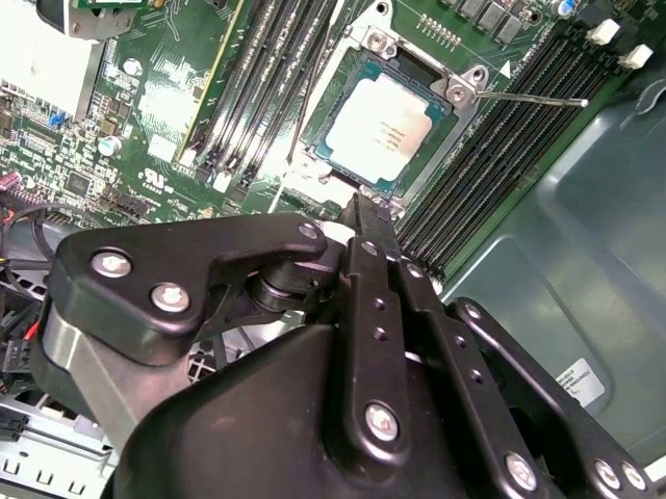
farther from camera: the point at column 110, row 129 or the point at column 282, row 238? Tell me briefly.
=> The point at column 110, row 129, by depth.
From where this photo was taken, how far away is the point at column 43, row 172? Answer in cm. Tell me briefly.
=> 23.2 centimetres.
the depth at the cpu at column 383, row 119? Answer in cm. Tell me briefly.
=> The depth is 20.2 centimetres.
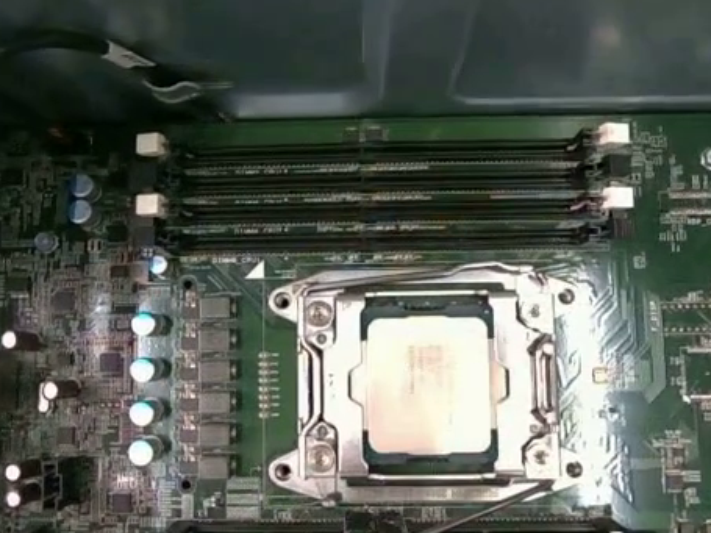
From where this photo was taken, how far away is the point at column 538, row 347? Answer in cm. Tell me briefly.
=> 19.8 centimetres.
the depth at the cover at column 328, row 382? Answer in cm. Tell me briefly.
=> The depth is 19.7 centimetres.
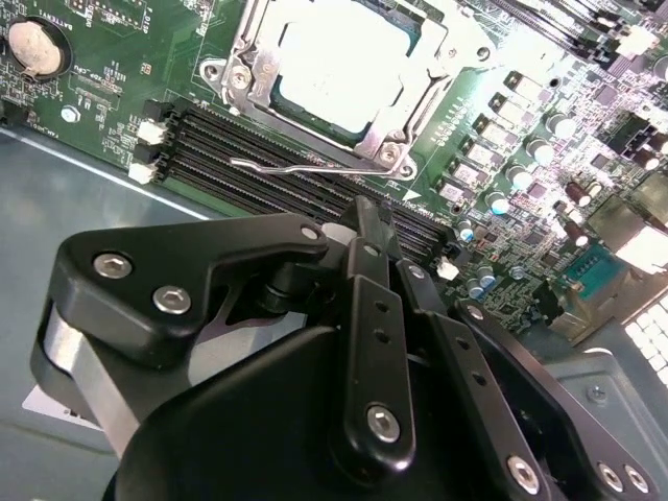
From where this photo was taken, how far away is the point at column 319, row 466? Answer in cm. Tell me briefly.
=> 6.0 centimetres.
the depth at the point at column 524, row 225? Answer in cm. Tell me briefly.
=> The depth is 20.2 centimetres.
